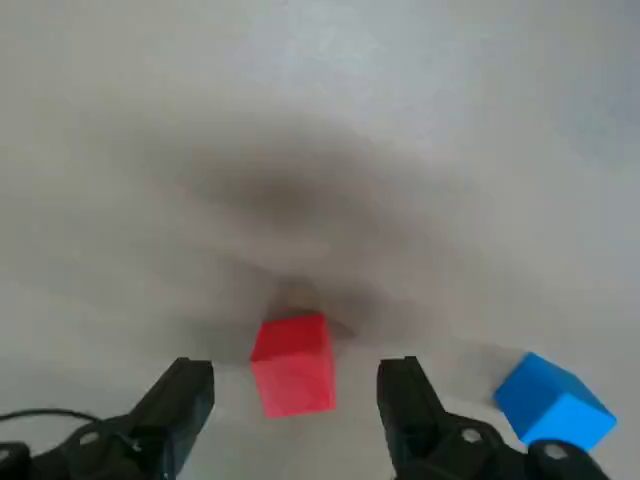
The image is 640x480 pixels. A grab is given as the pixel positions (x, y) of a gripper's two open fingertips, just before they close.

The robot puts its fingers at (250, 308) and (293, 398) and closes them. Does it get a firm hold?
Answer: Yes

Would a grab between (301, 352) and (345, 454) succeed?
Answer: No

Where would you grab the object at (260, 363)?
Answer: [[246, 359], [350, 340]]

